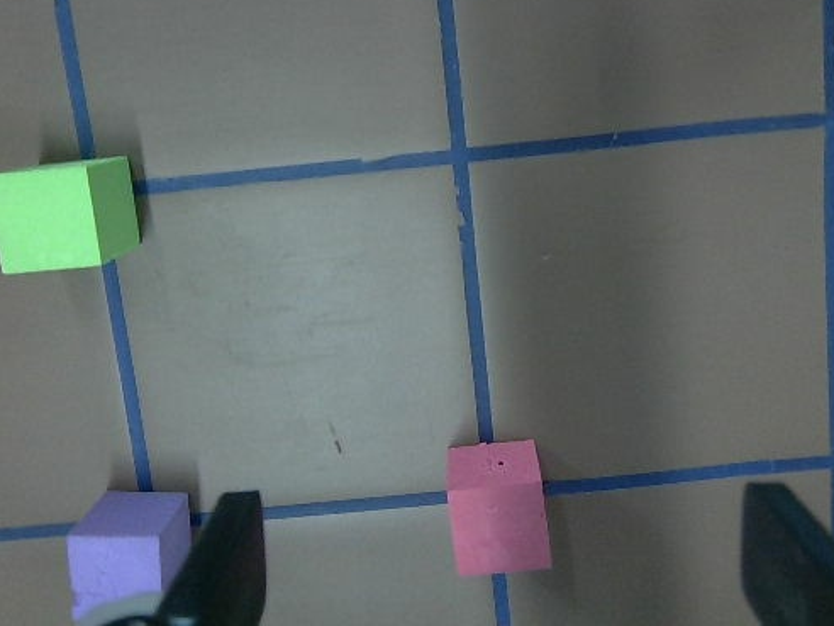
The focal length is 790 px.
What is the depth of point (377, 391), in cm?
53.6
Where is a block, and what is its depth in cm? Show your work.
Location: (61, 217)
Edges: (56, 165), (71, 267)
Apparent span = √((71 − 56)² + (267 − 165)²) = 103 px
Actual span ≈ 6.0 cm
Depth = focal length × actual span ÷ apparent span = 790 × 6.0 ÷ 103 = 46.0 cm
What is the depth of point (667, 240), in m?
0.52
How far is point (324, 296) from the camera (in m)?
0.53
